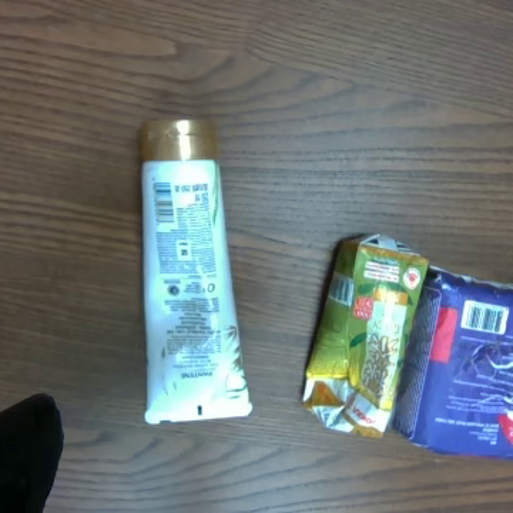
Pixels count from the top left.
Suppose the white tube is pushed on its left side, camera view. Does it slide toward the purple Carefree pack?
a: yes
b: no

a

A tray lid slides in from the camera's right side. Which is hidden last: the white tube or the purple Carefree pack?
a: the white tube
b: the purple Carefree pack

a

